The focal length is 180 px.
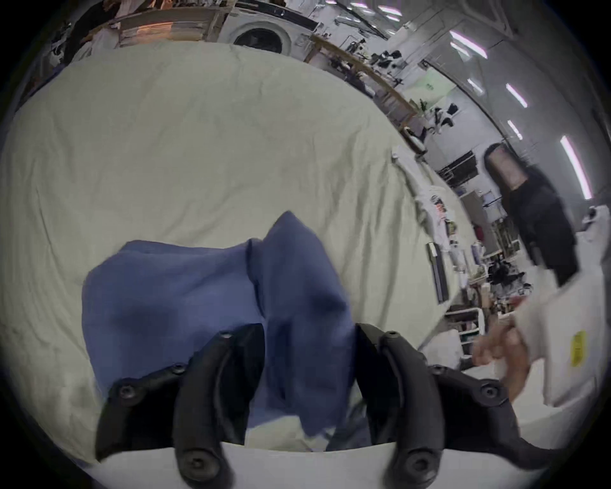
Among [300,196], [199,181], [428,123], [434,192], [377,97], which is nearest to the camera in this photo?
[199,181]

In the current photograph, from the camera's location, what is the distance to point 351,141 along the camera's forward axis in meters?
0.38

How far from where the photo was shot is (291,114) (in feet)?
1.00

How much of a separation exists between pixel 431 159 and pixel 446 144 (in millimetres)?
572

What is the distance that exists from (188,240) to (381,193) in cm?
36.6

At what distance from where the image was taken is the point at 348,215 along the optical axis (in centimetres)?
28.7

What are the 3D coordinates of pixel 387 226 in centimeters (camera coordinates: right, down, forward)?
(16.2, -3.7, 33.4)

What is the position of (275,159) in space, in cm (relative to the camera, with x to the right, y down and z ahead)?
(-4.5, -12.4, 24.4)

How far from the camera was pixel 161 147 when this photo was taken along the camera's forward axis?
0.16 meters

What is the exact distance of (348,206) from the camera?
29.5cm

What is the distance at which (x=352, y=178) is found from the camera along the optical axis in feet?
1.08

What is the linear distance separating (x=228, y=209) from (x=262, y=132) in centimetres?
15.3

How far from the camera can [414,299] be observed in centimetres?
31.2

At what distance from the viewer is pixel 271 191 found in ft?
0.74

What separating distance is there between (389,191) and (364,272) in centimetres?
23.3

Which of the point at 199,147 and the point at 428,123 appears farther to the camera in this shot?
the point at 428,123

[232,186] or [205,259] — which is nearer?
[205,259]

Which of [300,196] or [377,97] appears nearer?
[300,196]

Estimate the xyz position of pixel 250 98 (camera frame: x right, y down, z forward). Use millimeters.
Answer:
(-106, -284, 265)

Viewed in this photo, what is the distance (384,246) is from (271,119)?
308mm

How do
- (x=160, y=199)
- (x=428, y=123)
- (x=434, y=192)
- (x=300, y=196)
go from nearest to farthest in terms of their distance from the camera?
(x=160, y=199) < (x=300, y=196) < (x=434, y=192) < (x=428, y=123)

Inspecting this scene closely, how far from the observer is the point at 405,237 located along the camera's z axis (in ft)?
1.17

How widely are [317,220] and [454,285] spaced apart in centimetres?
52.0
